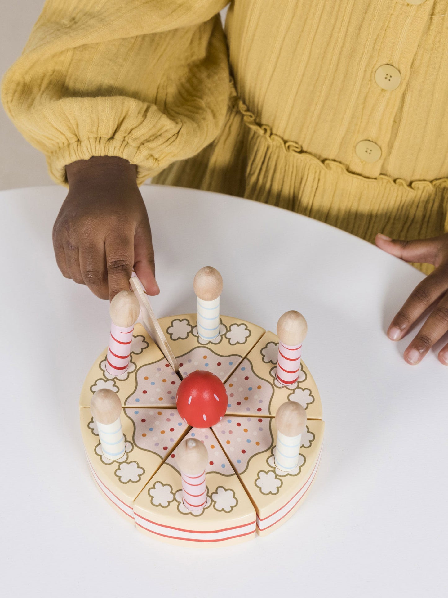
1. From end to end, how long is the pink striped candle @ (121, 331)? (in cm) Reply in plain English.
At its longest, the pink striped candle @ (121, 331) measures roughly 5.7 cm.
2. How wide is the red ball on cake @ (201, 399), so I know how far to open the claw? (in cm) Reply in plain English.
The red ball on cake @ (201, 399) has a width of 3.4 cm.
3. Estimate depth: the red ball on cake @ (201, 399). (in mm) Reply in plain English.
The range from the camera to the red ball on cake @ (201, 399) is 573 mm.
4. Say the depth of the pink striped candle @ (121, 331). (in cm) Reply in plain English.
Looking through the camera, the pink striped candle @ (121, 331) is about 59.3 cm away.
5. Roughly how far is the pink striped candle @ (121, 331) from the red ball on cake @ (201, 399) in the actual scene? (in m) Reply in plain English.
distance from the pink striped candle @ (121, 331) to the red ball on cake @ (201, 399) is roughly 0.072 m
